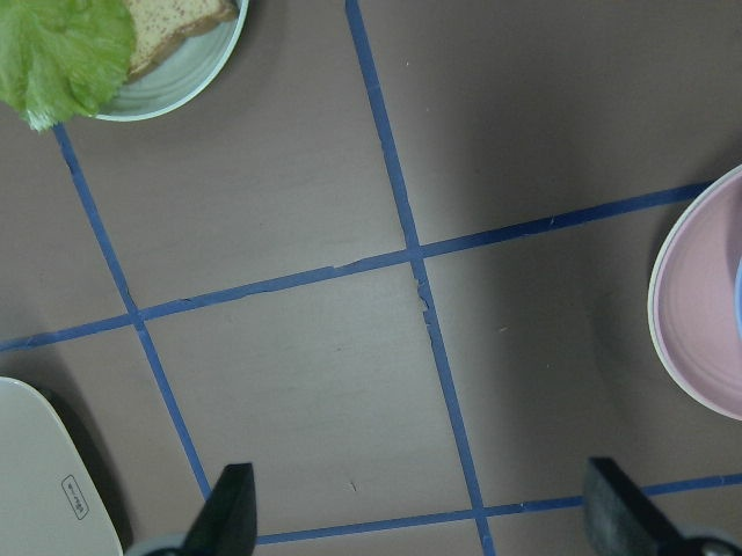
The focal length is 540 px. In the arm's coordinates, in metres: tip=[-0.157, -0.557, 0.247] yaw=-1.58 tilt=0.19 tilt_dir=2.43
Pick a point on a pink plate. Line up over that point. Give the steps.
Pink plate: at (691, 286)
Going straight down, the gripper lands at: (433, 269)
Error right in the picture ≈ 0.179 m
Error up in the picture ≈ -0.007 m
Picture right, in the arm's axes = (cos(yaw), sin(yaw)) = (cos(-1.58), sin(-1.58)) = (-0.009, -1.000)
Picture up, in the arm's axes = (-sin(yaw), cos(yaw)) = (1.000, -0.009)
Move = error right · picture right + error up · picture up = 0.179 · (-0.009, -1.000) + (-0.007) · (1.000, -0.009) = (-0.009, -0.179) m
Goal = tip + move = (-0.157, -0.557) + (-0.009, -0.179) = (-0.166, -0.736) m
Length of the move = √((-0.009)² + (-0.179)²) = 0.179 m
Already lined up (within 0.02 m)? 0.179 ≥ 0.02, so no
